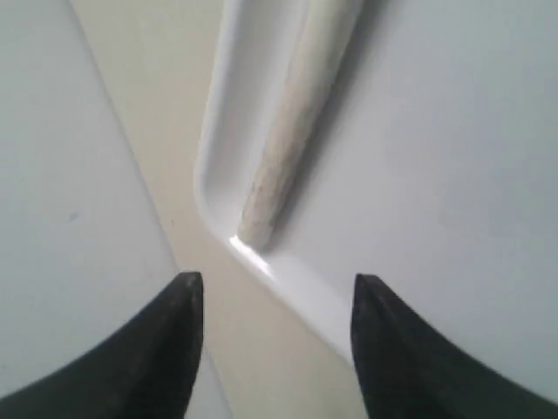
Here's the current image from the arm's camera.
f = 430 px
the point at (527,394) distance from viewpoint = 66 millimeters
the point at (273,145) distance from viewpoint = 162 millimeters
the point at (289,319) distance from viewpoint = 214 millimeters
the point at (400,64) distance from viewpoint = 123 millimeters
the point at (295,150) distance from viewpoint = 157 millimeters
the point at (136,388) distance from viewpoint = 67 millimeters
